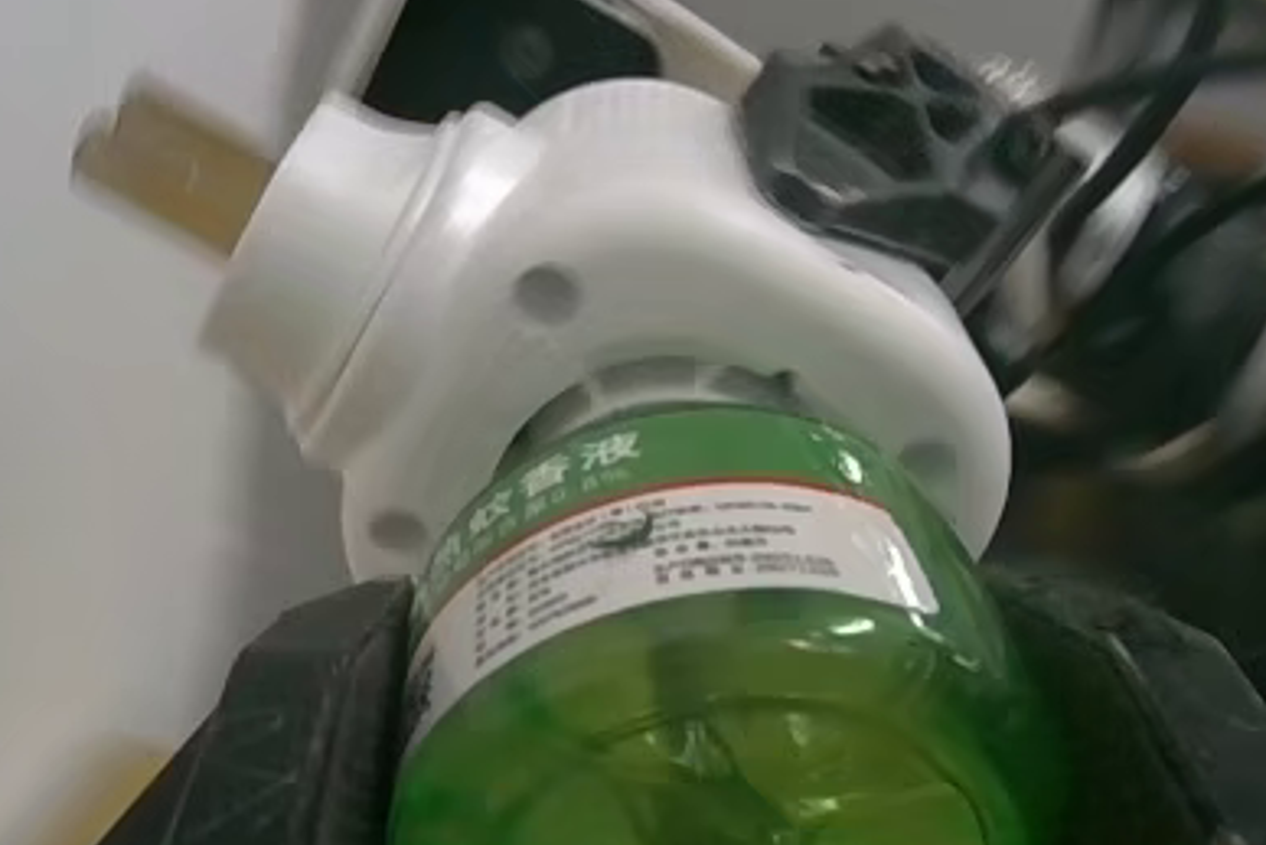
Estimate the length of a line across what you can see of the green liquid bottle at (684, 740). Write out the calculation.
True size ≈ 3.9 cm
Edge pixels: (413, 709), (1061, 784)
Size in pixels = √((1061 - 413)² + (784 - 709)²) = 652 px
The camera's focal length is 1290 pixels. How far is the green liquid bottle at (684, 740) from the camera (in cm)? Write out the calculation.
Depth = focal length · true size / size in pixels = 1290 · 3.9 / 652 = 7.7 cm
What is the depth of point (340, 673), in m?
0.078
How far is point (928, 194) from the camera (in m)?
0.120
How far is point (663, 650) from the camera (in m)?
0.070
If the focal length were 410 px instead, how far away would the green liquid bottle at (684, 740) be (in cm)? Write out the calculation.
Depth = focal length · true size / size in pixels = 410 · 3.9 / 652 = 2.5 cm
